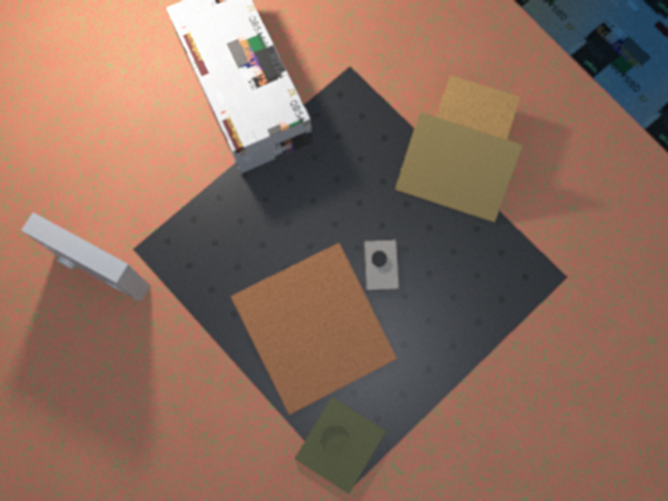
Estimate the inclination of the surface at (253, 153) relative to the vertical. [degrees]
0 deg
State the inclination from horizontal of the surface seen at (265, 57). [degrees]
0 deg
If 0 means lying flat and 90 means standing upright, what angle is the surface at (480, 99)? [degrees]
0 deg
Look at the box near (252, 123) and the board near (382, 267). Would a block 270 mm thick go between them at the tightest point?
no
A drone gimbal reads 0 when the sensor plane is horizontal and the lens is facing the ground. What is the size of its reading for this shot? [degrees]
15 deg
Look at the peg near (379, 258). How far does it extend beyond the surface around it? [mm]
7 mm
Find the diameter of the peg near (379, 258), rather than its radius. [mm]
20 mm
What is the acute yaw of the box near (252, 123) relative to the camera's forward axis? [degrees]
22 deg
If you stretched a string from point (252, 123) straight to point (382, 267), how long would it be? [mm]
245 mm
